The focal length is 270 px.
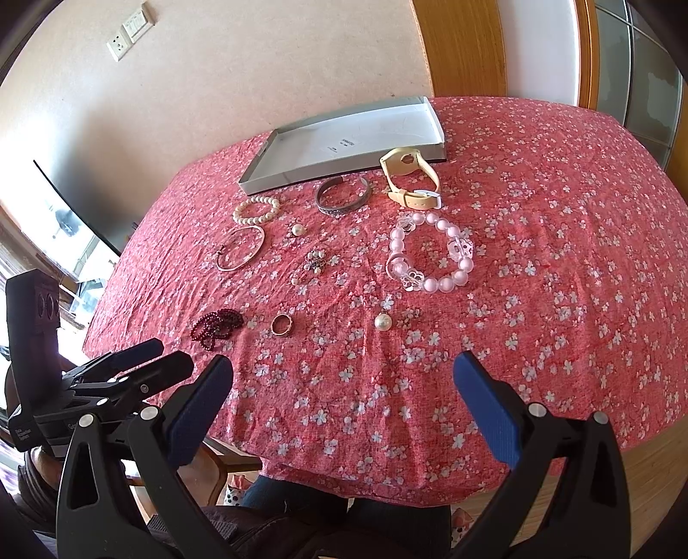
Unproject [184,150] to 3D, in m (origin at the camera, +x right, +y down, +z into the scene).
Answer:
(-0.415, -0.340, 0.539)

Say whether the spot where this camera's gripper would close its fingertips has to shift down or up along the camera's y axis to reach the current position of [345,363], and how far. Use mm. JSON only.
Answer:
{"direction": "down", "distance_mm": 26}

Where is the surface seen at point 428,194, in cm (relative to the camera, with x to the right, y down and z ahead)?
(8.1, -8.2, 23.5)

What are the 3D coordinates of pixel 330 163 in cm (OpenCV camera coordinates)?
(-1.7, -14.7, 31.0)

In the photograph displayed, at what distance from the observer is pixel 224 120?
1.605 ft

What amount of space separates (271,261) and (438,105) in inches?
15.95

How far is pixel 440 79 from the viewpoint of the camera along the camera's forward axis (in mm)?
375

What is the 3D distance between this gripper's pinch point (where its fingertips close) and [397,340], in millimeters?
74

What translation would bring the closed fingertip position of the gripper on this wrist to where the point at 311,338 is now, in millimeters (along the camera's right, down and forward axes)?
(-28, 11, 86)

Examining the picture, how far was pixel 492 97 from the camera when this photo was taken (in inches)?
14.42

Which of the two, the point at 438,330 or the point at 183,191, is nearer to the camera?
the point at 438,330

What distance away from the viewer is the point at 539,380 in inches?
5.49

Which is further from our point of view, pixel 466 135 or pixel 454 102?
pixel 454 102

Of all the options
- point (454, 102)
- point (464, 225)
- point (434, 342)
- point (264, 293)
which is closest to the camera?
point (434, 342)

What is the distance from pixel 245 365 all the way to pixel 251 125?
1.762ft

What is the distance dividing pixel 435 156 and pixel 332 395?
0.914 feet

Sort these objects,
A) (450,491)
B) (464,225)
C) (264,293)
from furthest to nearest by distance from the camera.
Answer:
(264,293) > (464,225) > (450,491)

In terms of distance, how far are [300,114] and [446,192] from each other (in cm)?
41.3

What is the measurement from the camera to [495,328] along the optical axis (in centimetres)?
17.1

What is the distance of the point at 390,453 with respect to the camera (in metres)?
0.148

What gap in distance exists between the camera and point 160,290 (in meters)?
0.326

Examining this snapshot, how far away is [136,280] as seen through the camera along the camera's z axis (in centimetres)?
37.2

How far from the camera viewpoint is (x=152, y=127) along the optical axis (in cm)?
46.5

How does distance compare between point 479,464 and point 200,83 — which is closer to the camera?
point 479,464

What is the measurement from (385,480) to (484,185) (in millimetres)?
289

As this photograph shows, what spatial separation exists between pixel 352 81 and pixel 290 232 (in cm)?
38.5

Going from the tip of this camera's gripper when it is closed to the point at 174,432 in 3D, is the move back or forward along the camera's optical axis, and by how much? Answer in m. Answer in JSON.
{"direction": "back", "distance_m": 0.074}
